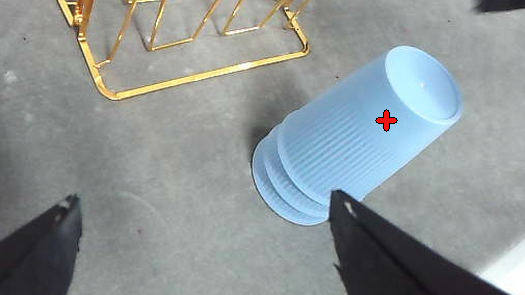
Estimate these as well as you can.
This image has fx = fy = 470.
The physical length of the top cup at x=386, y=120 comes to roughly 5 inches.
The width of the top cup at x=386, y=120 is 3 inches.
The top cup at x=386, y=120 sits 11 inches from the camera.
